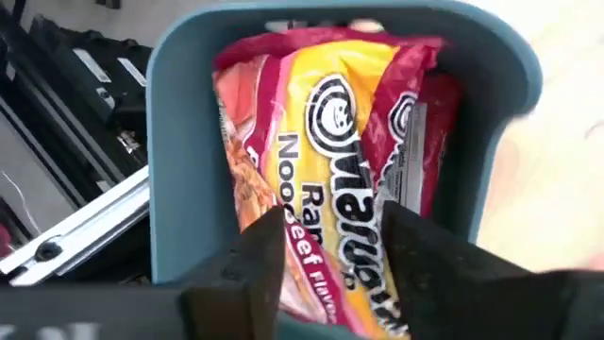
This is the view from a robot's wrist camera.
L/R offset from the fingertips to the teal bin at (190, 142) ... Left: 6.5 cm
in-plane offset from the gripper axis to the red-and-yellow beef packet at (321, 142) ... Left: 0.3 cm, up: 2.7 cm
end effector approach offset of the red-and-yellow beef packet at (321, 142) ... 1.0 cm
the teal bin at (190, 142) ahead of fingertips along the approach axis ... 4.9 cm
